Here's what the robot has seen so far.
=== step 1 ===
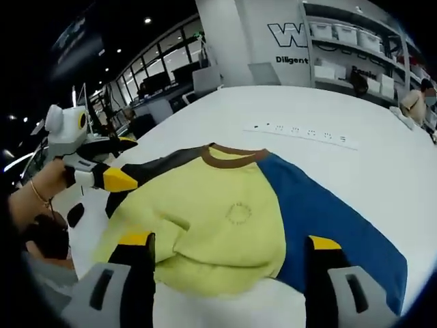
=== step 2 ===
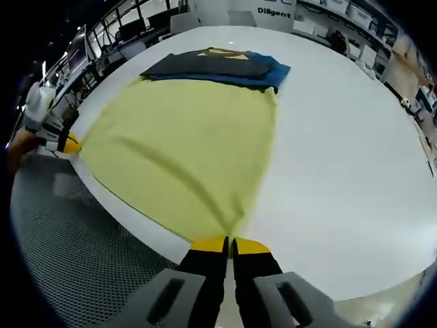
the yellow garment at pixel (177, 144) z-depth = 158 mm.
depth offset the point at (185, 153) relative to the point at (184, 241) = 32 mm.
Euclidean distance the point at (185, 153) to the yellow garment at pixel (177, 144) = 19 mm.
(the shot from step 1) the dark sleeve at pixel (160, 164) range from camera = 317 mm.
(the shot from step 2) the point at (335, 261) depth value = 99 mm.
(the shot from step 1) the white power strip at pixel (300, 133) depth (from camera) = 304 mm.
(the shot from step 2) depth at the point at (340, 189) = 133 mm.
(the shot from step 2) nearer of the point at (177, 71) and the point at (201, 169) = The point at (201, 169).
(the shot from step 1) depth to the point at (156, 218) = 201 mm.
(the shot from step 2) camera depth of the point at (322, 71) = 269 mm.
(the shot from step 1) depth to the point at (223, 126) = 406 mm.
